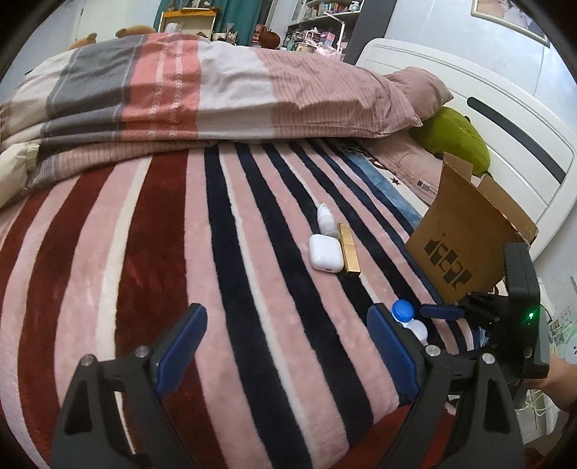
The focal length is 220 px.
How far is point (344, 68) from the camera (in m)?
0.468
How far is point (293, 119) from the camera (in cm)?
44.0
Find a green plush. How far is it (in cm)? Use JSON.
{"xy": [447, 131], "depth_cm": 53.7}
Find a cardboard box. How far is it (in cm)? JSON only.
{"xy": [459, 236], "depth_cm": 23.4}
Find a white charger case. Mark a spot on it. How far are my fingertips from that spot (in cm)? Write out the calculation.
Where the fingertips would meet: pixel (286, 301), depth: about 13.1 cm
White charger case: pixel (325, 251), depth: about 26.4 cm
Ahead = object depth - fingertip depth = 26.4 - 13.1 = 13.3 cm
Right of the fingertips: about 4.6 cm
Down from the fingertips: about -2.6 cm
Total distance = sqrt(ahead^2 + right^2 + down^2) = sqrt(13.3^2 + 4.6^2 + (-2.6)^2) = 14.3 cm
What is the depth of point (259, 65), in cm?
39.4
